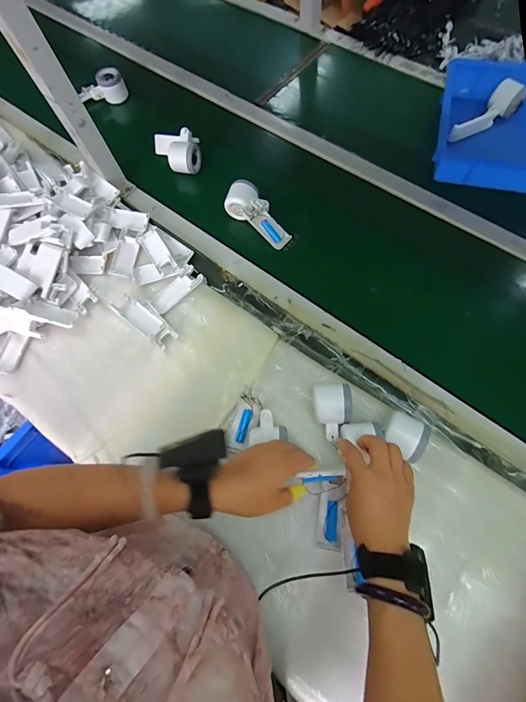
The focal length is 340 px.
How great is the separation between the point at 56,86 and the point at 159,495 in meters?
0.653

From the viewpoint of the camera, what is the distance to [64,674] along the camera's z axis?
0.199 metres

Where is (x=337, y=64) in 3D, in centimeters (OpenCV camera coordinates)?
(19.6, -74.7, 86.0)

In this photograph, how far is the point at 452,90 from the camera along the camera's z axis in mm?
712

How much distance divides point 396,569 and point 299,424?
0.233 meters

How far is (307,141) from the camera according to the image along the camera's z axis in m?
0.731

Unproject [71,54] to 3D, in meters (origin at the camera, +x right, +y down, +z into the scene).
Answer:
(-0.551, -0.856, 0.975)

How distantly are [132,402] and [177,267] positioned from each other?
255 mm

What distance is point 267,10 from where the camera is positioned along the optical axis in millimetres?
959

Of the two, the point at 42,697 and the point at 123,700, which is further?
the point at 123,700

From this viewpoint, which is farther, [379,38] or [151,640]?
[379,38]

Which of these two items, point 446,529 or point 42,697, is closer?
point 42,697

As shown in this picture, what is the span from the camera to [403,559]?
341 millimetres

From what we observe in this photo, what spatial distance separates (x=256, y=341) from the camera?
57.3 centimetres

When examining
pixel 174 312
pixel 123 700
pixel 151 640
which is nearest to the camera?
pixel 123 700

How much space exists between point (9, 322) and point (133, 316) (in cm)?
21.1

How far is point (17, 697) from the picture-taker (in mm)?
177

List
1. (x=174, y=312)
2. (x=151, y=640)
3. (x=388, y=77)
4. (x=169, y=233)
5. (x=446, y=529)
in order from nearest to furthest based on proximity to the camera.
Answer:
1. (x=151, y=640)
2. (x=446, y=529)
3. (x=174, y=312)
4. (x=169, y=233)
5. (x=388, y=77)

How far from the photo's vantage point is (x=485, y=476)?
483 millimetres

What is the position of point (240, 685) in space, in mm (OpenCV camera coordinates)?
(-15, 228, 243)

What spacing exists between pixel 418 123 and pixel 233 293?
1.935 feet

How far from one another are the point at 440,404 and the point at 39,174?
34.94 inches

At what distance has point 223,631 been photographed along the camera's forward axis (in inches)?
10.70
